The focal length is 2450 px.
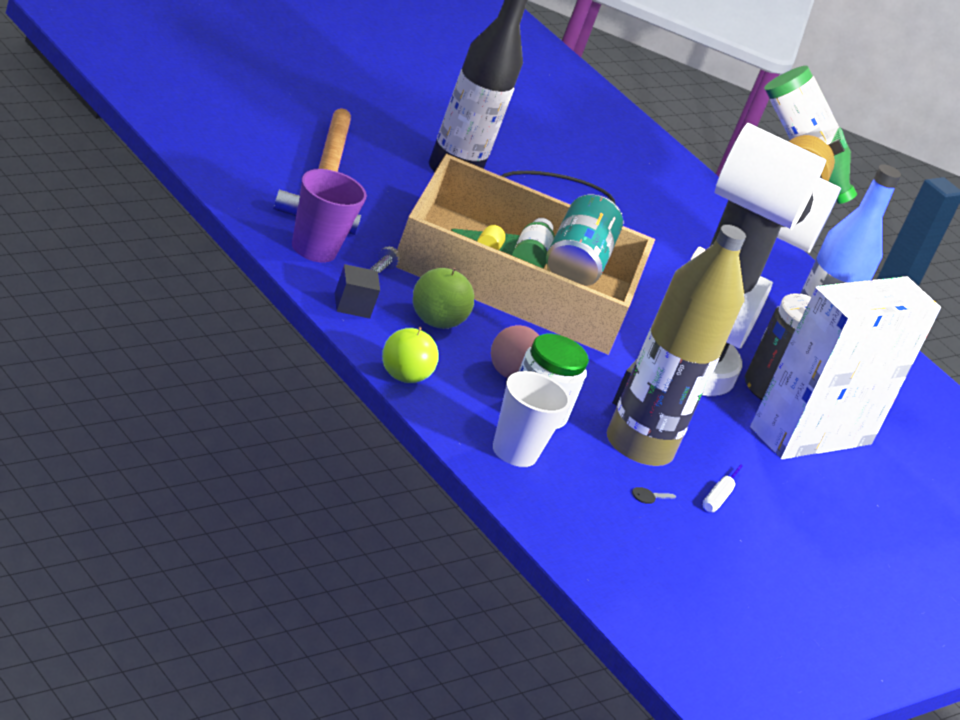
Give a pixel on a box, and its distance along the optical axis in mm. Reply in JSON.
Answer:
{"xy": [844, 366], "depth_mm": 2998}

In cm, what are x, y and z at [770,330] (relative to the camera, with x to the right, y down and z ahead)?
(37.0, -3.8, 312.0)

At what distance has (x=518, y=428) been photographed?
9.253 feet

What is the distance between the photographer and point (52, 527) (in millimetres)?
3545

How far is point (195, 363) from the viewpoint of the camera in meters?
3.999

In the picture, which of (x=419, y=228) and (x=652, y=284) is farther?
(x=652, y=284)

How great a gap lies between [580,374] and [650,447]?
12.5 centimetres

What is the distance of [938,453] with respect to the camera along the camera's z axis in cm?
318.6

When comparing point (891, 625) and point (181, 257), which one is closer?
point (891, 625)

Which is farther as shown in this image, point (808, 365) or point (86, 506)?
point (86, 506)

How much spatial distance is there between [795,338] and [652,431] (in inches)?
9.20

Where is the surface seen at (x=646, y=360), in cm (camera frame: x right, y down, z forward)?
(19.6, 0.1, 289.2)

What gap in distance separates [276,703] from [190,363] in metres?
0.789

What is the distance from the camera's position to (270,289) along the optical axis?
3.025m

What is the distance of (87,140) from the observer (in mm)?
4471

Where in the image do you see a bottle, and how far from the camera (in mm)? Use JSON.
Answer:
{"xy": [535, 242], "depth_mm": 3117}

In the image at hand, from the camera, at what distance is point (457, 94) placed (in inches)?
130.67

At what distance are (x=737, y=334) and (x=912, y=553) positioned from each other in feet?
1.140

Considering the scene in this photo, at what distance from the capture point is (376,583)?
3.677m
